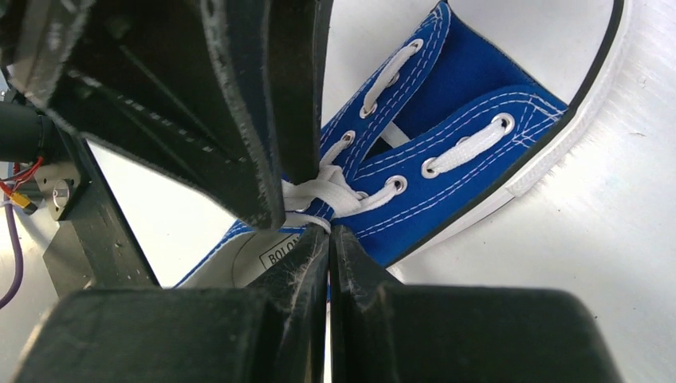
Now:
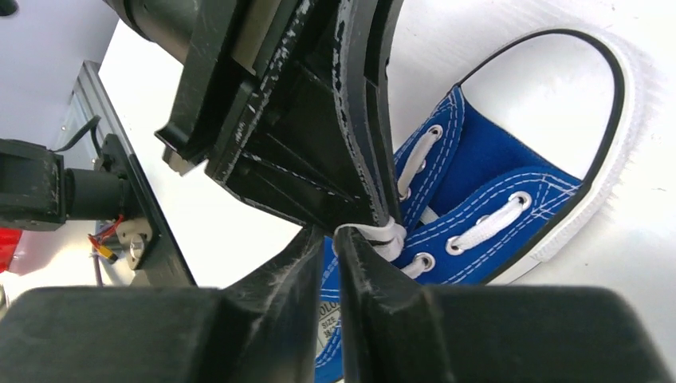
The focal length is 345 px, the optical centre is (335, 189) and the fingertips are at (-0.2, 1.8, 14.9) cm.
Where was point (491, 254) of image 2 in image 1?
[466, 181]
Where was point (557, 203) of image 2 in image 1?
[540, 130]
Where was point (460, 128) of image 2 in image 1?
[443, 39]
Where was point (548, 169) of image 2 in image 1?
[536, 89]
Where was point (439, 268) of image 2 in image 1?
[411, 191]
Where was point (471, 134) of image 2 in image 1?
[456, 48]
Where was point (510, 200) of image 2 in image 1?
[493, 122]
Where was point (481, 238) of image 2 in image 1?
[459, 161]
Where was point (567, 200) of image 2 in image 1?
[551, 127]
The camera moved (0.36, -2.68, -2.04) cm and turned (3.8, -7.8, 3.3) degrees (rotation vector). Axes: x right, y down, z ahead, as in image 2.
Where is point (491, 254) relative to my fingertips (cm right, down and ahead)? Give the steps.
In image 1: (466, 181)
Lens distortion: small
Without the rotation = (466, 181) rotated by (-3.8, 7.8, -3.3) degrees = (523, 195)
Shift in y = 195 - 254 = -59 px
Pixels from centre = 195 - 189 = 6 px
Depth = (focal length * move down - pixels from centre * move ahead) / shift = (345 * (-2.68) - 6 * (-2.04)) / (-59) = (-924.6 - (-12.24)) / (-59) = -912.36 / (-59) = 15.5 cm
Right of the camera = (x - centre x) * depth / focal length = (491 - 335) * 15.5 / 345 = 7.0 cm
Down from the camera = (y - centre y) * depth / focal length = (254 - 189) * 15.5 / 345 = 2.9 cm
Offset = (right, down, depth) - fingertips = (7.0, 2.9, 15.5) - (-0.2, 1.8, 14.9) = (7.2, 1.1, 0.6) cm
Between the fingers? no
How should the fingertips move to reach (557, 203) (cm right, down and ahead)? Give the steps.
In image 1: (540, 130)
Lens distortion: small
Without the rotation = (540, 130) rotated by (-3.8, 7.8, -3.3) degrees = (603, 135)
Shift in y = 135 - 203 = -68 px
Pixels from centre = 135 - 189 = -54 px
Depth = (focal length * move down - pixels from centre * move ahead) / shift = (345 * (-2.68) - (-54) * (-2.04)) / (-68) = (-924.6 - 110.16) / (-68) = -1034.76 / (-68) = 15.2 cm
Right of the camera ≈ 9.9 cm
Down from the camera ≈ 0.6 cm
Offset = (right, down, depth) - fingertips = (9.9, 0.6, 15.2) - (-0.2, 1.8, 14.9) = (10.1, -1.2, 0.3) cm
Between the fingers? no
